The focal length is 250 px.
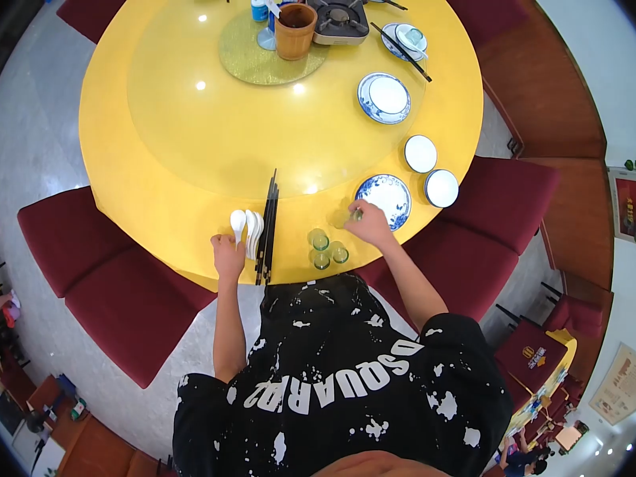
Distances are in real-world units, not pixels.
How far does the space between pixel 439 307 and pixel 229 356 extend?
44.1 centimetres

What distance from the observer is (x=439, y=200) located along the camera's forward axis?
64.8 centimetres

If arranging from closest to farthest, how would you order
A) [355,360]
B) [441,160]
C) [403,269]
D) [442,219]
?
[355,360] < [403,269] < [441,160] < [442,219]

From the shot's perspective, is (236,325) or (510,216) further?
(510,216)

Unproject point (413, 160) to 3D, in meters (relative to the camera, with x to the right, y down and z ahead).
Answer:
(0.272, -0.223, 0.637)

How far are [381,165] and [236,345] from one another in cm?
59.6

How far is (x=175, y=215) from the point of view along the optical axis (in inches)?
24.38

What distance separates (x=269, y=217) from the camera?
0.652m

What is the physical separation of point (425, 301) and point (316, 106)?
560 mm

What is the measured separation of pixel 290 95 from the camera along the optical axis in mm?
594

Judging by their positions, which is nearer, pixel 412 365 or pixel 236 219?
pixel 412 365

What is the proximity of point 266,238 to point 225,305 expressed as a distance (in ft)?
0.739

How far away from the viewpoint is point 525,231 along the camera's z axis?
588 millimetres

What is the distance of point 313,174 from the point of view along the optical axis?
2.123 ft

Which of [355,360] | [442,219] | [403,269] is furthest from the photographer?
[442,219]

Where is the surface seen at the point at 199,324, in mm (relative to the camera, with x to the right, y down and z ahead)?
(-867, 626, 1565)

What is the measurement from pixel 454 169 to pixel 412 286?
0.464m

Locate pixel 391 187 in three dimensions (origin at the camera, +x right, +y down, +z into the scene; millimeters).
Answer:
(206, -143, 656)

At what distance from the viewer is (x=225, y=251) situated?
56.7 centimetres

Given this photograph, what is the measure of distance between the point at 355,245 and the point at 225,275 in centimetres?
37.1

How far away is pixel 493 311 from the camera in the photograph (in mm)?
1847

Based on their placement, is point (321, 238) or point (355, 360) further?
point (321, 238)

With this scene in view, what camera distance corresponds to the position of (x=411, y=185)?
2.288ft
